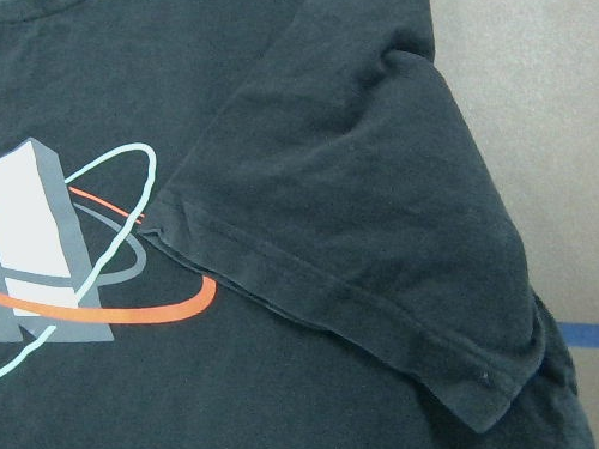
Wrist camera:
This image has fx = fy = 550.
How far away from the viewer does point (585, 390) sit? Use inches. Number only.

8.9

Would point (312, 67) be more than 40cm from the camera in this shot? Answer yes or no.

no

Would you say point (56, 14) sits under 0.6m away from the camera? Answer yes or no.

yes

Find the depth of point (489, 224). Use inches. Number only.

8.6

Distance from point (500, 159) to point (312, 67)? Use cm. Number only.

9.9

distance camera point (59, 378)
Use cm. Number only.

26.6

